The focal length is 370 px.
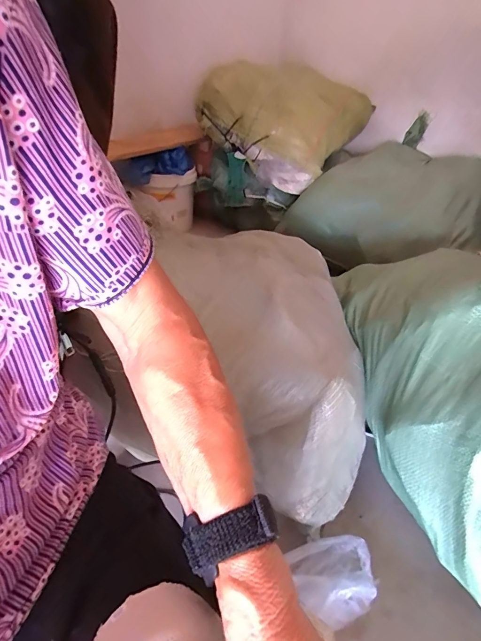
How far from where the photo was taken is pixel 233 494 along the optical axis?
20.9 cm

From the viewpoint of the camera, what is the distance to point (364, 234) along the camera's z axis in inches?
48.41

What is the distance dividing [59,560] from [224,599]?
0.13 m

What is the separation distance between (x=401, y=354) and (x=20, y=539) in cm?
57.6

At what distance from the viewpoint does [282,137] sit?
148.0cm

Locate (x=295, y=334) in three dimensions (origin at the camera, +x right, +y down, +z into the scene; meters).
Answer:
(0.084, 0.022, 0.559)

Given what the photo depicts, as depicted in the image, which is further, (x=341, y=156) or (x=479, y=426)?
(x=341, y=156)

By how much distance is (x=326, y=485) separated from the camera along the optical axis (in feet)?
1.84

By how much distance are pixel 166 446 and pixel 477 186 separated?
1666 millimetres

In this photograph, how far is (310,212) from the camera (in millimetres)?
1381

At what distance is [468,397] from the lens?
51.1 cm

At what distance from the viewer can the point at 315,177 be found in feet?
4.79

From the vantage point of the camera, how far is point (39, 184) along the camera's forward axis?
0.593 ft

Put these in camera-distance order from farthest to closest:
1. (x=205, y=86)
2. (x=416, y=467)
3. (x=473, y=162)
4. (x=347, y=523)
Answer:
(x=473, y=162) → (x=205, y=86) → (x=347, y=523) → (x=416, y=467)

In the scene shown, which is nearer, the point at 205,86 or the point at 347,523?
the point at 347,523

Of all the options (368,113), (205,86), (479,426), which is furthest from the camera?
(368,113)

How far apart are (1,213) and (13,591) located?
22.4 cm

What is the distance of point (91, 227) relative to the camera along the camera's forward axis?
0.664ft

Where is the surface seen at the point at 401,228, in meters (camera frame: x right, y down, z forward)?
(0.533, -0.304, 1.213)

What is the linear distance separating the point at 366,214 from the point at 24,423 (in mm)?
1312

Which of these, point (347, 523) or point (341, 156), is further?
point (341, 156)

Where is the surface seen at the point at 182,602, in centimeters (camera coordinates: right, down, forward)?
(-3.5, 17.4, 22.6)

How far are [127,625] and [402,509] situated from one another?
24.59 inches
